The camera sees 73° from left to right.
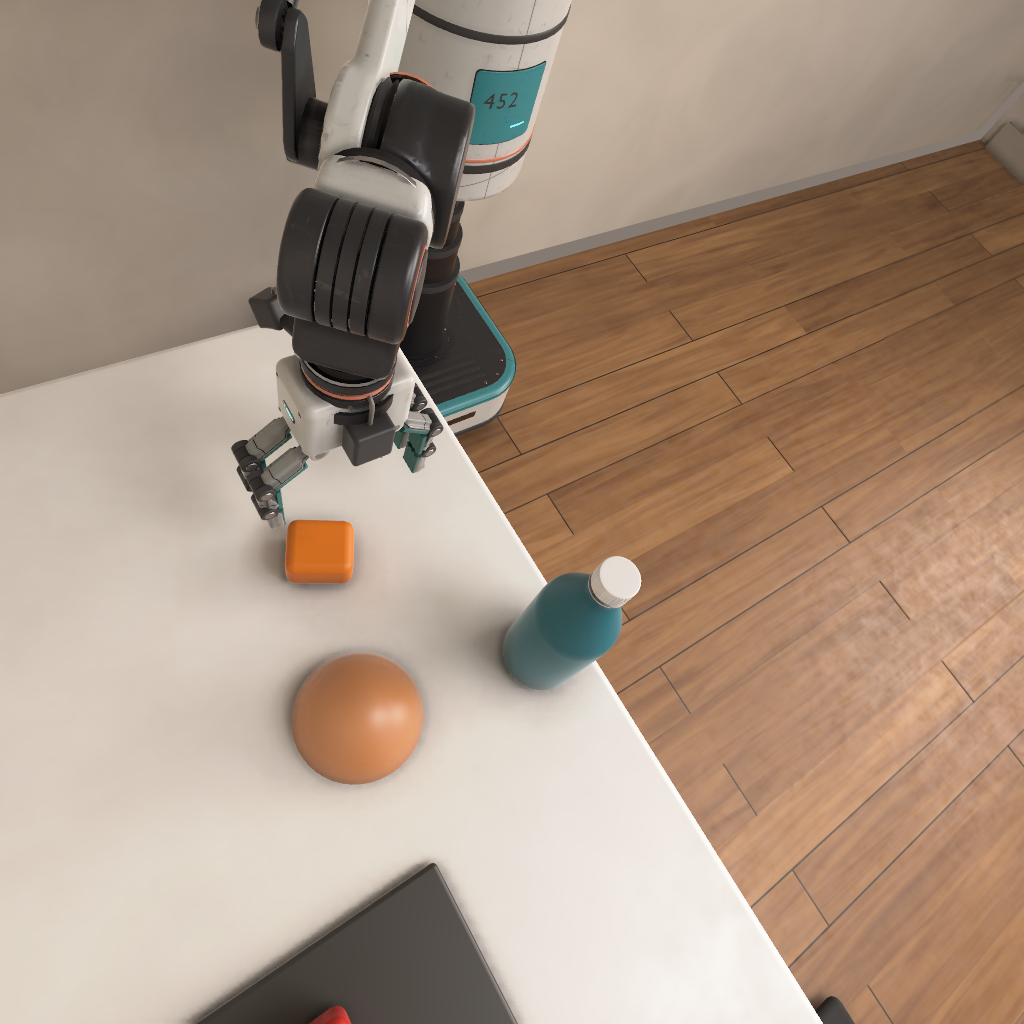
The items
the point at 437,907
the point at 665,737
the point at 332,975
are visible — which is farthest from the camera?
the point at 665,737

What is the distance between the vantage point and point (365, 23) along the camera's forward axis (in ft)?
1.361

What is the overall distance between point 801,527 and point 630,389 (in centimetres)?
63.3

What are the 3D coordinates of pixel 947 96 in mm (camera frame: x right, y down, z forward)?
(1794, -1711, 2860)

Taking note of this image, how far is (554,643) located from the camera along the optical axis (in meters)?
0.534

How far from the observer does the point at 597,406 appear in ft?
6.572

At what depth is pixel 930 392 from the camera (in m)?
2.402

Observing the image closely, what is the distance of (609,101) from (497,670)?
172.7 cm

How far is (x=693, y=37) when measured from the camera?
5.875 feet

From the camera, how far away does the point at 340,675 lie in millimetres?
564

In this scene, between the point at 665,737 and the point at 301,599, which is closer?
the point at 301,599

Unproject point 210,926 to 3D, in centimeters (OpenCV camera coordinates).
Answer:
(-21.8, 29.9, 50.1)

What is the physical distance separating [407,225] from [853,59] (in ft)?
8.483

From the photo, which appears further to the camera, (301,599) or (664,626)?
(664,626)

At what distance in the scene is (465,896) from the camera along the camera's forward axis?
1.805 feet

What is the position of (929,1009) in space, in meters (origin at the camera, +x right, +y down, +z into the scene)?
(0.898, 1.070, 1.494)

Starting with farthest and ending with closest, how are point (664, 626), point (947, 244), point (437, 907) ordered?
point (947, 244)
point (664, 626)
point (437, 907)

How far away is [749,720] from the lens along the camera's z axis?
168.7cm

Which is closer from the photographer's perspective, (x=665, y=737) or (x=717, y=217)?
(x=665, y=737)

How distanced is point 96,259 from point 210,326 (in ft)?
1.125

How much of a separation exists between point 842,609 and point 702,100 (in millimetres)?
1515

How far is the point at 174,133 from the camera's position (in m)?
1.284

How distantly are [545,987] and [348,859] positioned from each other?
18.1 cm
